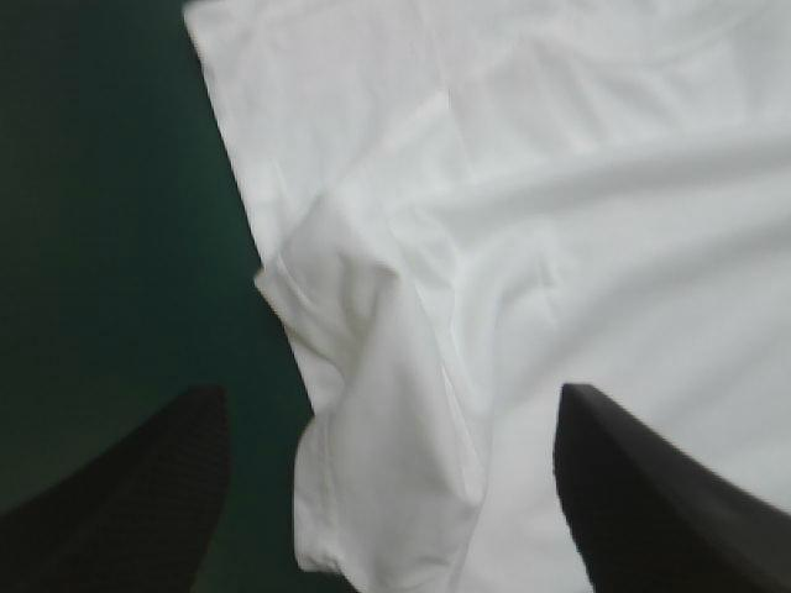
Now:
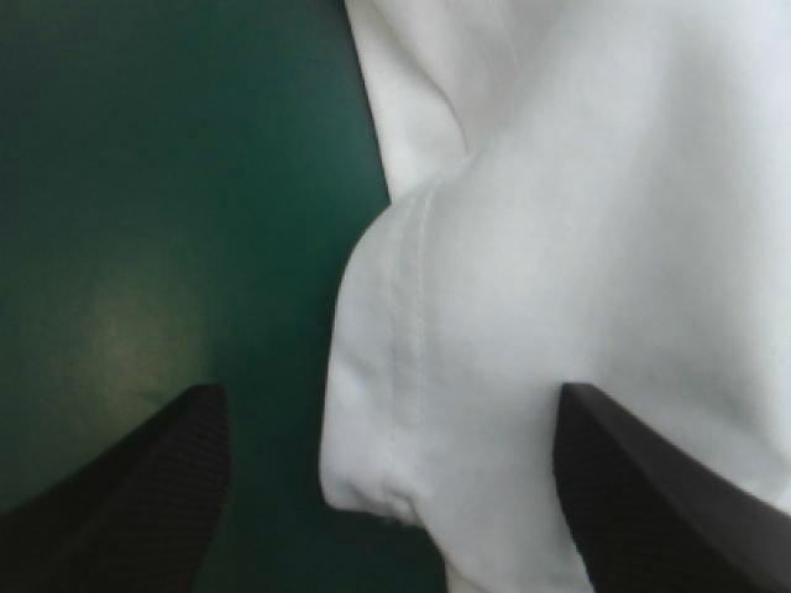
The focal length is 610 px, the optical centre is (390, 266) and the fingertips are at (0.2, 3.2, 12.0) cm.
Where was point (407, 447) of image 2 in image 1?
[332, 536]
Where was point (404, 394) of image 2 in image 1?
[327, 510]
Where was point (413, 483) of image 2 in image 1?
[335, 553]
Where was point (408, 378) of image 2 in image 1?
[328, 501]
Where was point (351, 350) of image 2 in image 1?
[302, 491]
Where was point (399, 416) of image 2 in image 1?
[326, 521]
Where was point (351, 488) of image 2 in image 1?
[309, 559]
